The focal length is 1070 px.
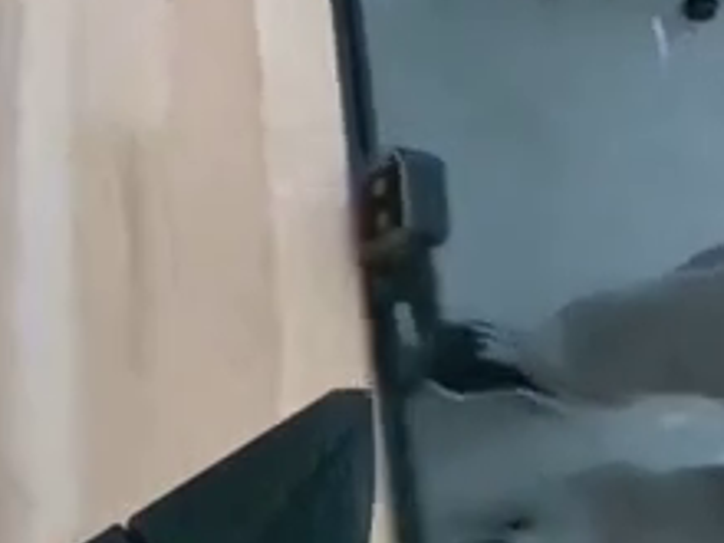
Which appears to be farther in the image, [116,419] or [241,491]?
[116,419]

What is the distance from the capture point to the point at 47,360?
46.7cm

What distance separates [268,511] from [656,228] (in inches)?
72.78

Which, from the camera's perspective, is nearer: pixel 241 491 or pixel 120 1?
pixel 241 491

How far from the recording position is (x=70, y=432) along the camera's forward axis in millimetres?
461

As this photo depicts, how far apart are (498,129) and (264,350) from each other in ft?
4.287

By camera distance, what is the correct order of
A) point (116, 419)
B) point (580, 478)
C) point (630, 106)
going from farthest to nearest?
point (630, 106) → point (580, 478) → point (116, 419)

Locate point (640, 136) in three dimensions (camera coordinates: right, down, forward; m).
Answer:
(0.511, -0.248, 1.904)

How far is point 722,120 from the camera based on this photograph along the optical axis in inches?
79.93

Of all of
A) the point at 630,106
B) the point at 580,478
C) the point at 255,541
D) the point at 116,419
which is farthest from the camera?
the point at 630,106

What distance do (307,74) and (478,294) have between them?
107.9 cm

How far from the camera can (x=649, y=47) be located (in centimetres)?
200.3

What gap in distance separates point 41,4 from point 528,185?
4.242 feet

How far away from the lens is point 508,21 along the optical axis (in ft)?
6.077

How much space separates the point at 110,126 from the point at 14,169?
49 millimetres

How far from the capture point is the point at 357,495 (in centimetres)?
10.0

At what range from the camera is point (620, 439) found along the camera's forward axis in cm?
166.9

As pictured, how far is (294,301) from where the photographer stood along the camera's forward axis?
52.7 cm

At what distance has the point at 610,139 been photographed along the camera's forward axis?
6.135ft

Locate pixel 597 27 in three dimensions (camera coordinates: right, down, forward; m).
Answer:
(0.442, -0.458, 1.950)

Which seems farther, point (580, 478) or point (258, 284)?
point (580, 478)

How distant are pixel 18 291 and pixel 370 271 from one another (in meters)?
0.165

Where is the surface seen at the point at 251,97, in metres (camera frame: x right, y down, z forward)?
(-0.054, -0.089, 0.557)
